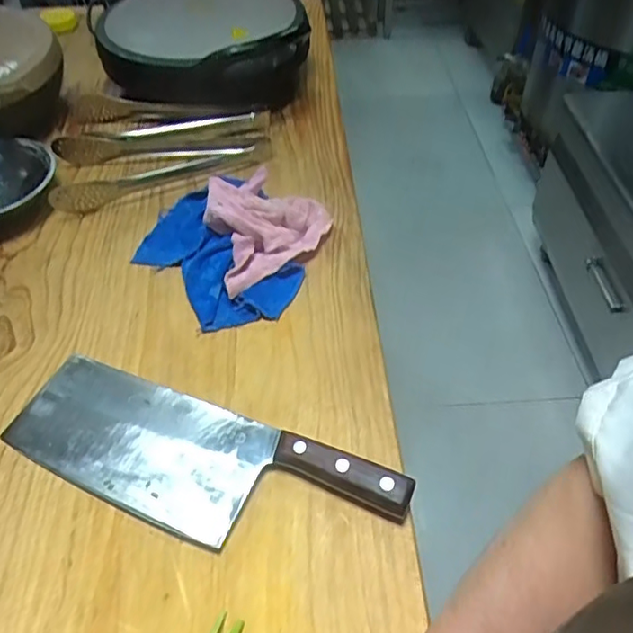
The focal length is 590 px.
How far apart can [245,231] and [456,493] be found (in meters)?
1.323

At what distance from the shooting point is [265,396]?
1.767 ft

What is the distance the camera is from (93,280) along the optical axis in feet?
2.123

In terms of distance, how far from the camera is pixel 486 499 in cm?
172.7

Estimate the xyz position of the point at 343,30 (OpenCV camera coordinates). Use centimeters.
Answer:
(12.1, -126.4, 260.4)

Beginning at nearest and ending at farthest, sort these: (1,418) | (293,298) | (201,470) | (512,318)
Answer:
(201,470), (1,418), (293,298), (512,318)

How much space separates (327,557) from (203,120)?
22.46 inches

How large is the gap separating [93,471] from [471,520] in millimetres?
1476

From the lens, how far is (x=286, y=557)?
44.6 cm

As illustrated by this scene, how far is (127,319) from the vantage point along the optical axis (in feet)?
1.991

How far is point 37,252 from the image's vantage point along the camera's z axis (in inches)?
26.84

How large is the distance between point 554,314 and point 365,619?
4.536 feet

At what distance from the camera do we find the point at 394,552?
0.440 metres

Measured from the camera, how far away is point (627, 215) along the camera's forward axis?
3.964 ft

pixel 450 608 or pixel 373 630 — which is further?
pixel 373 630

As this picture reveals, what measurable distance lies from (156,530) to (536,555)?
28.4 cm

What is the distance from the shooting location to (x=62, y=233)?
0.702m

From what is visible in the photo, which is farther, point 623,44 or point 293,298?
point 623,44

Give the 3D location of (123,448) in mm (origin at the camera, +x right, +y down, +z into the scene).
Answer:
(-164, 112, 502)

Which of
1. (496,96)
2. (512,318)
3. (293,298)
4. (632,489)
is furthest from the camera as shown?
(496,96)

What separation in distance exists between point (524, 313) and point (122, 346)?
1305mm

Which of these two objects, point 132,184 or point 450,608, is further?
point 132,184

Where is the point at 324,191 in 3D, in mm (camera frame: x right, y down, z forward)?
(9, -155, 730)
